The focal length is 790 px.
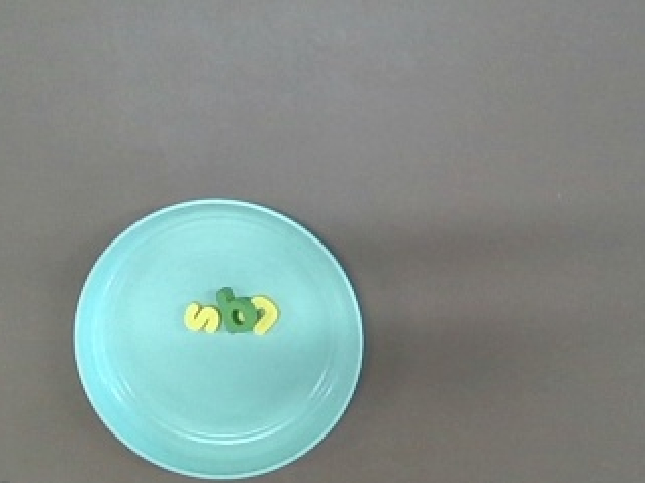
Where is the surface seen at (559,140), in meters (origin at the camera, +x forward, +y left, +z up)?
(0.543, -0.163, 0.070)

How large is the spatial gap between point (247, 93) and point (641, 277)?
306 mm

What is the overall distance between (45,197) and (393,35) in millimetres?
267

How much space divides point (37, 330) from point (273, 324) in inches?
6.74

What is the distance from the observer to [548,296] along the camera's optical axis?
0.559 m

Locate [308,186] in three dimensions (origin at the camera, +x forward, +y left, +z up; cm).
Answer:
(54.6, 1.0, 3.8)

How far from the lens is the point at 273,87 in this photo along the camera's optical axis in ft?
1.758

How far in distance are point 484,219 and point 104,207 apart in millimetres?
267

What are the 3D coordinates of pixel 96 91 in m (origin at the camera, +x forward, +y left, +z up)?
(0.535, 0.157, 0.104)

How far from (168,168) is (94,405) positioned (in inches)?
6.78

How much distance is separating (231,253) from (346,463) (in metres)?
0.176

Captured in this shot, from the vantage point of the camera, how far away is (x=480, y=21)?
1.740ft

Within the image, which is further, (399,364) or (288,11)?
(399,364)

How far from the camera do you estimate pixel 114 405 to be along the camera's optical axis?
1.808 feet

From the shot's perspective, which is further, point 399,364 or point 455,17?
point 399,364

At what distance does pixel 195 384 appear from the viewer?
0.561 meters

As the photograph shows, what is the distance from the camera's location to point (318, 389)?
1.821 ft

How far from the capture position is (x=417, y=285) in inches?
21.92

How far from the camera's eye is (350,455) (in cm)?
57.5

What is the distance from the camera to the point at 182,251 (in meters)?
0.546
